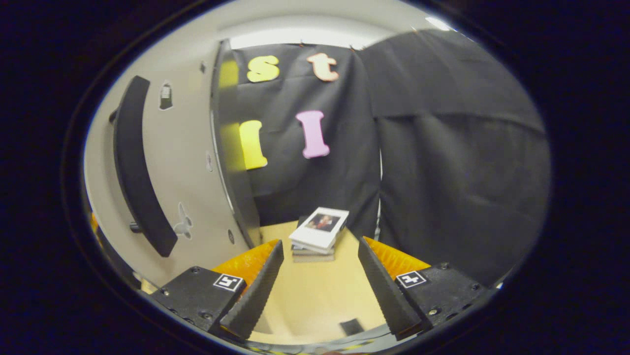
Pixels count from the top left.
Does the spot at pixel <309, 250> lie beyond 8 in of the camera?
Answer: yep
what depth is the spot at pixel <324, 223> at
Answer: roughly 22.9 in
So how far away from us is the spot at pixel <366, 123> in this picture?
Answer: roughly 31.5 in
